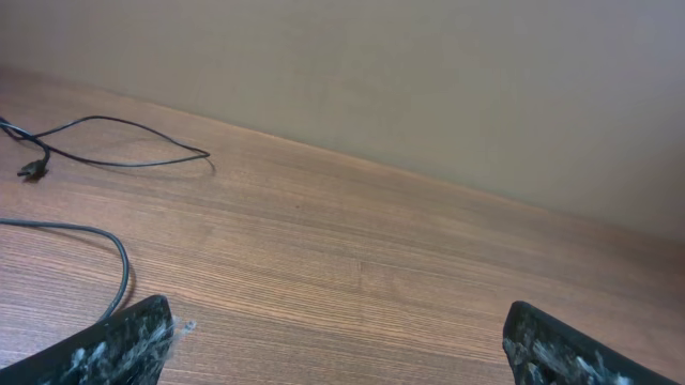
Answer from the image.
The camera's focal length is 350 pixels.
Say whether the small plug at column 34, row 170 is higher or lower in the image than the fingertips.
higher
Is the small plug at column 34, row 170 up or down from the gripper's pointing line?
down
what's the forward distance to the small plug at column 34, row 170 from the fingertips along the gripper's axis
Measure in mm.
259
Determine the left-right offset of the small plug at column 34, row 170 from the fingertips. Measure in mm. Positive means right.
-321
